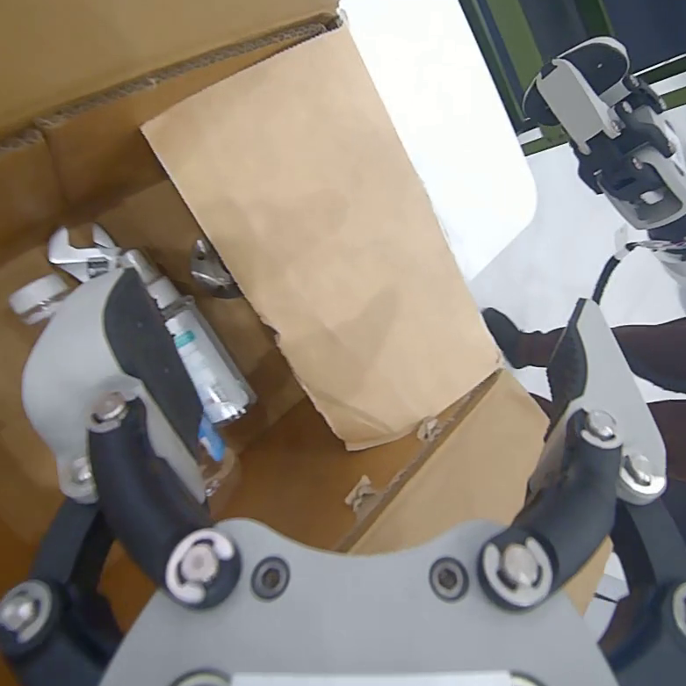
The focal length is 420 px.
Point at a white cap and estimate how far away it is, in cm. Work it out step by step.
Position in the image: (46, 289)
Opposite edges: (18, 315), (58, 275)
Size in pixels = √((58 - 18)² + (315 - 275)²) = 57 px
True size ≈ 3.3 cm
Depth = focal length × true size / size in pixels = 420 × 3.3 / 57 = 24.3 cm
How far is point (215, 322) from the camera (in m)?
0.321
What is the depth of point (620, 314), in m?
1.860
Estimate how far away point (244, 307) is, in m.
0.333
